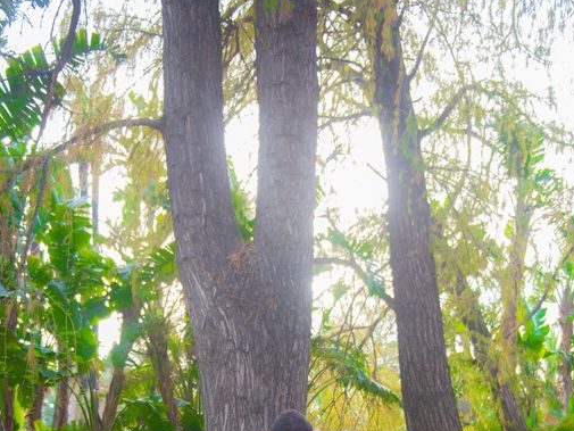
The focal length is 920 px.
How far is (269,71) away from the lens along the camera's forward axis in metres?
5.70

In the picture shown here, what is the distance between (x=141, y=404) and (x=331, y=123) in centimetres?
328

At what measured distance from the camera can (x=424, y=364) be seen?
7429 mm

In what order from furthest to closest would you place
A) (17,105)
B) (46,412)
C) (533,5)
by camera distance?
1. (46,412)
2. (17,105)
3. (533,5)

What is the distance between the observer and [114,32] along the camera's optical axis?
7.33 m

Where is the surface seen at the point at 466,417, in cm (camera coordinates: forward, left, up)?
(1442, -283, -318)

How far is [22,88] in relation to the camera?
28.4 feet

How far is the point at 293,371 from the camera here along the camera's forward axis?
5.10 m

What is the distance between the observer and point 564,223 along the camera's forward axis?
6783mm

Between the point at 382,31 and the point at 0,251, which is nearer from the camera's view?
the point at 0,251

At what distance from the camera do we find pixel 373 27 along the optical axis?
7233 mm

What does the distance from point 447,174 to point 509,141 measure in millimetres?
622

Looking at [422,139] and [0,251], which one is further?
[422,139]

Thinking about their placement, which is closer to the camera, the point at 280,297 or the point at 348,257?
the point at 280,297

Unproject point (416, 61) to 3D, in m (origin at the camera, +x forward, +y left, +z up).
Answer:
(7.95, -1.12, 1.32)

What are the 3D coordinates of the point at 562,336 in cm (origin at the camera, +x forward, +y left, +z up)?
(1648, -495, -217)

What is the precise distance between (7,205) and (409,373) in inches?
136

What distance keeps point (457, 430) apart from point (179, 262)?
3143 mm

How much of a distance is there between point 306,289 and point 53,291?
152 inches

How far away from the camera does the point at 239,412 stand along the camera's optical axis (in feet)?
16.3

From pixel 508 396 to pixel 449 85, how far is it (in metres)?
3.98

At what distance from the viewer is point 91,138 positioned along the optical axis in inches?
220

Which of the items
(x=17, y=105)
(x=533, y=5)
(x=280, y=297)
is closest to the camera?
(x=280, y=297)
